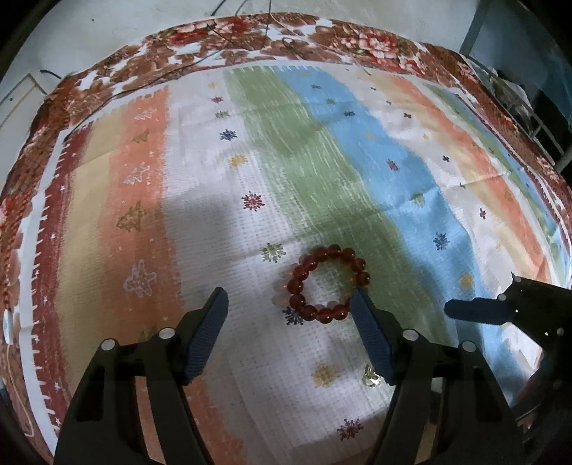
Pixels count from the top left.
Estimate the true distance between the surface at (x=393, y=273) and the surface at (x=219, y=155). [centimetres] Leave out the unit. 23.4
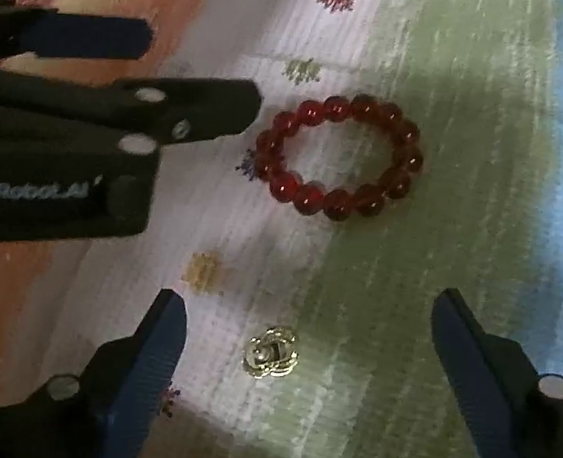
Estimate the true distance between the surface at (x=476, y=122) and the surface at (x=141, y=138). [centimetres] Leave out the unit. 16.6
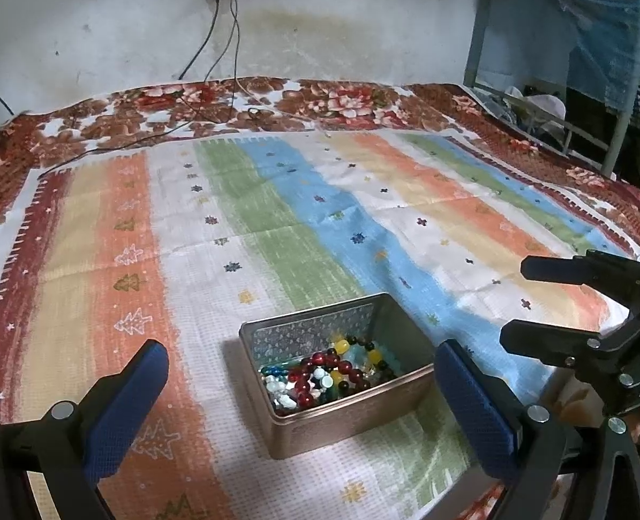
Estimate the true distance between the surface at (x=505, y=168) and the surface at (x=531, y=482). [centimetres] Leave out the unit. 108.4
